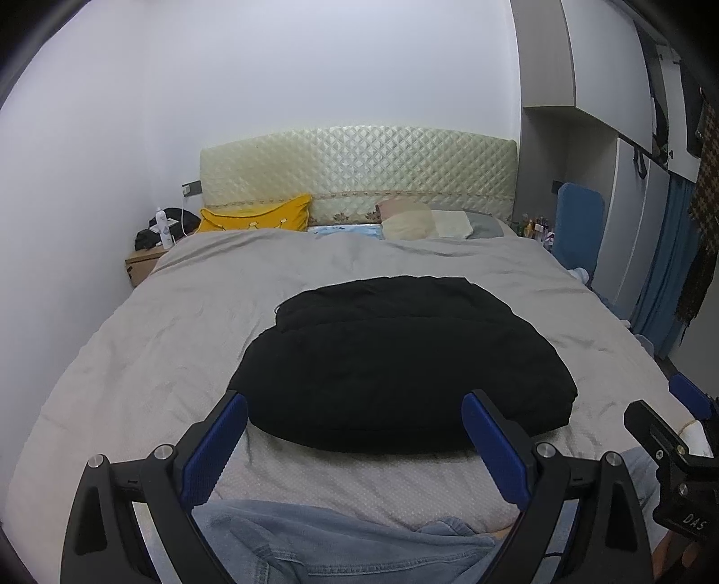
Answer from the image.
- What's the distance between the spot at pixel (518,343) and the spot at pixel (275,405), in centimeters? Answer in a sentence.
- The 3D distance between the spot at pixel (518,343) and the spot at pixel (275,405) comes to 37 cm.
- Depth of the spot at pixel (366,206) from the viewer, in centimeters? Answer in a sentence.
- The z-distance from the camera to the spot at pixel (366,206) is 136 cm.
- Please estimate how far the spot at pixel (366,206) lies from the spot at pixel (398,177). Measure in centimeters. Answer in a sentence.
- The direct distance between the spot at pixel (366,206) and the spot at pixel (398,177) works out to 23 cm.
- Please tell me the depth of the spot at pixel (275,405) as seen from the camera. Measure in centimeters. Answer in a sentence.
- The image puts the spot at pixel (275,405) at a depth of 32 cm.
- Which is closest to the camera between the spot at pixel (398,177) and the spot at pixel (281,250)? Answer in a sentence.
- Of the spot at pixel (398,177) and the spot at pixel (281,250), the one in front from the camera's view is the spot at pixel (281,250).
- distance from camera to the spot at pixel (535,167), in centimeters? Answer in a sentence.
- Seen from the camera, the spot at pixel (535,167) lies at a depth of 120 cm.
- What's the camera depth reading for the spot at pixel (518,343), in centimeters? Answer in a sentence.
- Looking through the camera, the spot at pixel (518,343) is about 38 cm away.
